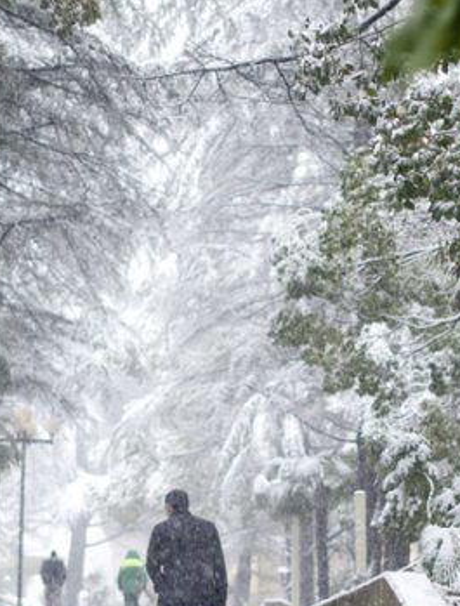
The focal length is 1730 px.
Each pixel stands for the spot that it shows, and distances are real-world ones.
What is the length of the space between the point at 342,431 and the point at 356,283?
624 inches

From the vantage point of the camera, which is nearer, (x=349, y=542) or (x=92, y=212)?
(x=92, y=212)

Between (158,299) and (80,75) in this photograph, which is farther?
(158,299)

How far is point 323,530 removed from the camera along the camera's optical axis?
37375 mm

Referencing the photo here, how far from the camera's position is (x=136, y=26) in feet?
92.6

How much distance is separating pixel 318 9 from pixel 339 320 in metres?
7.96

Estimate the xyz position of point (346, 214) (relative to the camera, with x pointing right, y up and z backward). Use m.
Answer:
(1.15, 0.88, -17.33)

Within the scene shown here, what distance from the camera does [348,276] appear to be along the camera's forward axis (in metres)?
19.8

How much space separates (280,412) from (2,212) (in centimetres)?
859

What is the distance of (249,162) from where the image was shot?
119 ft

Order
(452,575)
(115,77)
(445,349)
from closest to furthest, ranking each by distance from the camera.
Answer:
(452,575), (445,349), (115,77)

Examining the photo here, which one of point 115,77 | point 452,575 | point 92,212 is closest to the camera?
point 452,575

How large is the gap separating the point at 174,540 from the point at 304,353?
8081mm

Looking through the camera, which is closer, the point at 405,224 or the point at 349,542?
the point at 405,224

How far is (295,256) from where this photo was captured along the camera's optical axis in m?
19.2

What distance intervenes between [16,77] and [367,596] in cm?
1283

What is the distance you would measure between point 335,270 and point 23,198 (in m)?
12.8

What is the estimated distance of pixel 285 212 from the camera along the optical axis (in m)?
35.4

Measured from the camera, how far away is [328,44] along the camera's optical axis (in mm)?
12474

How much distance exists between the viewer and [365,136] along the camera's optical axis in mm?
25982

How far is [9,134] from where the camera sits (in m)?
22.5

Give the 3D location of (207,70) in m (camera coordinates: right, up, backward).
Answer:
(-0.22, 2.30, -17.32)

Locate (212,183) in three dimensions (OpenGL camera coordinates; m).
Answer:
(-0.36, 2.50, -36.45)
